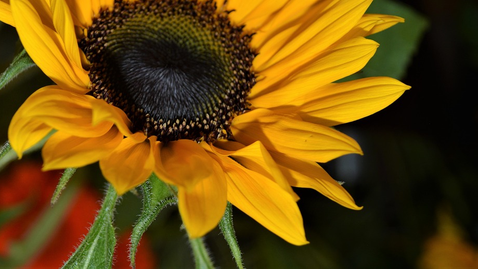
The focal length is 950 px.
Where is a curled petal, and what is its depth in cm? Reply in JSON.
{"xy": [292, 136], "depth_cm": 26.6}
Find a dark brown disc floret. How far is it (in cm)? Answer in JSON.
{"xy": [171, 66], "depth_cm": 30.6}
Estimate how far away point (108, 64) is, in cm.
30.0
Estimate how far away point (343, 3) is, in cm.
27.4
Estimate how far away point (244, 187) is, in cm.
26.2
